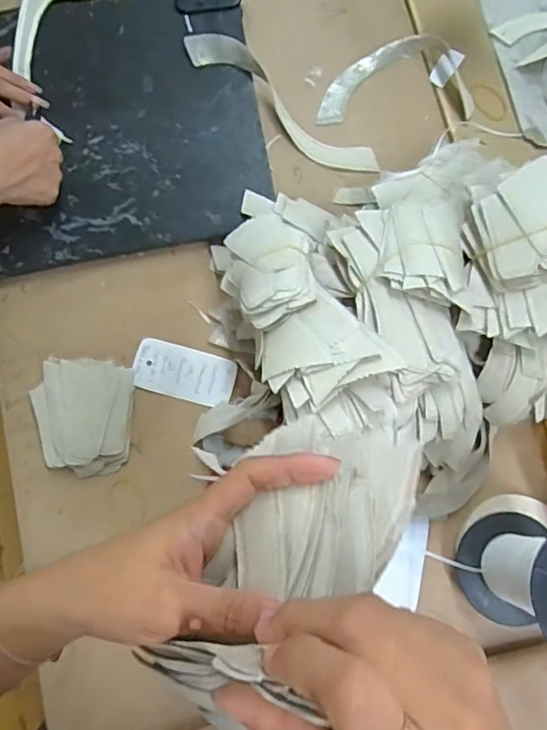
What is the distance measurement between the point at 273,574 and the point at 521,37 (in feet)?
2.21

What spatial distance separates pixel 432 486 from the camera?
555 millimetres

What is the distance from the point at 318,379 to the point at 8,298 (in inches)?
14.06

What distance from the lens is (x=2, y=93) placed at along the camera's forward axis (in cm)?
59.9

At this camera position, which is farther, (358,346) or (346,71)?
(346,71)

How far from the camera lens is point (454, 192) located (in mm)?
546

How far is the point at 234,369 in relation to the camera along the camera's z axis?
57.9 cm

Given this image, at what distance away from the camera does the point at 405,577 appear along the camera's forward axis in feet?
1.78

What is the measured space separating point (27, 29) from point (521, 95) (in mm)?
555

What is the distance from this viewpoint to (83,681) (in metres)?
0.54

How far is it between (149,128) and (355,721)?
0.59 metres

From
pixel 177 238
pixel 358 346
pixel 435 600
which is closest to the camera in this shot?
pixel 358 346

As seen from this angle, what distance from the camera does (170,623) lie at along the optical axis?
0.25m

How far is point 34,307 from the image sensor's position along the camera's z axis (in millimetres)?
595

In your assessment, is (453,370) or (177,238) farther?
(177,238)

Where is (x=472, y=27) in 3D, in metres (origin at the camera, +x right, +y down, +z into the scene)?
(0.229, -0.388, 0.655)

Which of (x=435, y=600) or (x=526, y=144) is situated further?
(x=526, y=144)

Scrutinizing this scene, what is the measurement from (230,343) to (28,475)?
0.24 metres

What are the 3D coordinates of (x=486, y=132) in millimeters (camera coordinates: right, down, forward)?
(242, -264, 645)

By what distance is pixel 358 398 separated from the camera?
46.2 cm

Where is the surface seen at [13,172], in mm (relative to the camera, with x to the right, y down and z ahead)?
(-244, -180, 534)

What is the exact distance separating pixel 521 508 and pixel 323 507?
1.138 feet

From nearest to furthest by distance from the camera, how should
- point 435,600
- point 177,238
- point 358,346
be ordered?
point 358,346, point 435,600, point 177,238
